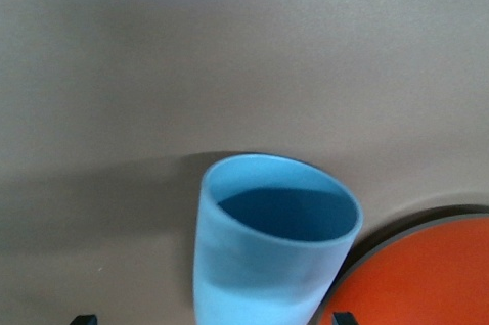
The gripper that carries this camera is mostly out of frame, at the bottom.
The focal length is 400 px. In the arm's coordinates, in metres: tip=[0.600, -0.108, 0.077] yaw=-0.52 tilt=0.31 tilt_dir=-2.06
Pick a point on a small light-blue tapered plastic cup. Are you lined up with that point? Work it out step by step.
Small light-blue tapered plastic cup: pixel (265, 260)
Spot straight below the gripper: (217, 285)
Gap right in the picture ≈ 0.021 m
Gap up in the picture ≈ 0.020 m
Picture right, in the arm's axes = (cos(yaw), sin(yaw)) = (cos(-0.52), sin(-0.52)) = (0.868, -0.497)
Picture up, in the arm's axes = (-sin(yaw), cos(yaw)) = (0.497, 0.868)
Move = gap right × picture right + gap up × picture up = 0.021 × (0.868, -0.497) + 0.020 × (0.497, 0.868) = (0.028, 0.007) m
Target = tip + move = (0.600, -0.108) + (0.028, 0.007) = (0.628, -0.101) m
Distance to move = √(0.028² + 0.007²) = 0.029 m
Lined up (within 0.02 m)? 0.029 ≥ 0.02, so no
